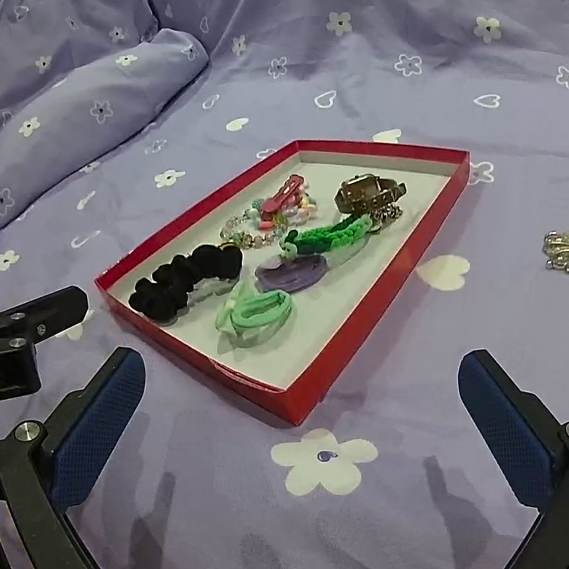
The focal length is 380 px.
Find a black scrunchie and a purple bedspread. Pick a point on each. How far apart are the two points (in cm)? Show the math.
Black scrunchie: at (162, 298), depth ≈ 25.4 cm
Purple bedspread: at (67, 104), depth ≈ 56.6 cm
Gap in the image plane ≈ 43.7 cm
Depth gap = 56.6 − 25.4 = 31.2 cm
Straight-line distance = √(gap in the image plane² + depth gap²) = √(43.7² + 31.2²) = 53.7 cm
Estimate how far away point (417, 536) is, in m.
0.104
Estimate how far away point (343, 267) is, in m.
0.268
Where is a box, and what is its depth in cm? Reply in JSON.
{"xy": [289, 358], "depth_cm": 20.7}
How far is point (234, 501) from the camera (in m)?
0.130
